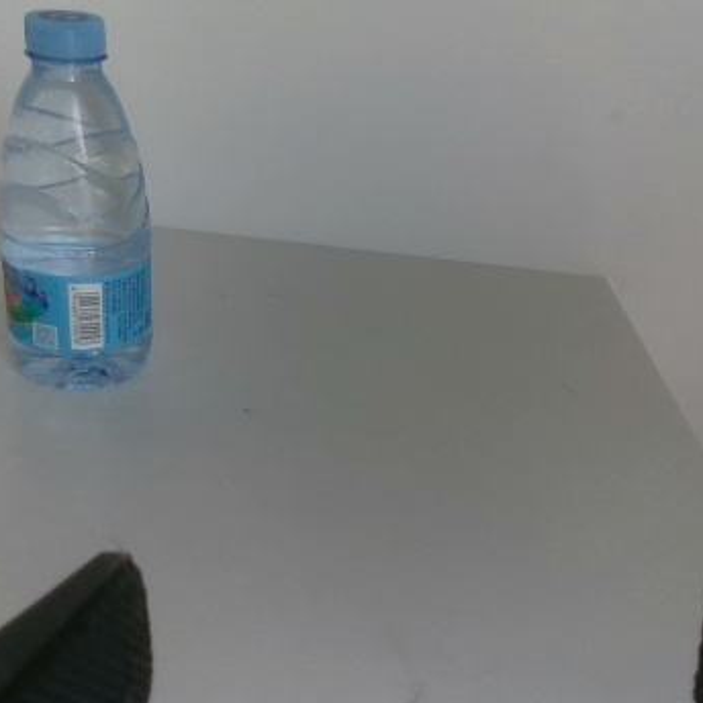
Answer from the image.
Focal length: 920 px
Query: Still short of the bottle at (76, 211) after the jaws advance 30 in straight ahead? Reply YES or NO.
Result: NO
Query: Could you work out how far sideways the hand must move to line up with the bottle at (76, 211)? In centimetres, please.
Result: left by 14 cm
